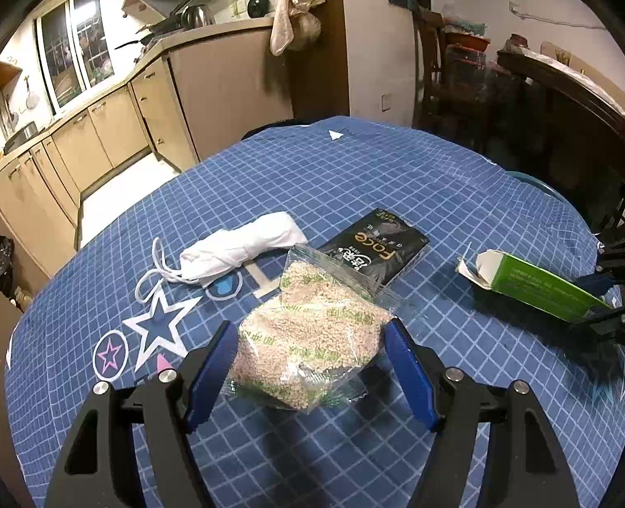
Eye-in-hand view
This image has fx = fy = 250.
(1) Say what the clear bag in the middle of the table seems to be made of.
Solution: It seems to be made of thin, transparent plastic.
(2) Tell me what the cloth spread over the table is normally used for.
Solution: It is normally used to cover and protect a table.
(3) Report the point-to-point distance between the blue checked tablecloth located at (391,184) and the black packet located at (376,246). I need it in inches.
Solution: Approx. 4.2in
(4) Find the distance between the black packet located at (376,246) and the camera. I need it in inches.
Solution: Approx. 6.0in
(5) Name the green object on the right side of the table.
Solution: An open cardboard box
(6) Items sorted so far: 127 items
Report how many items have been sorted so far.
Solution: 127 items
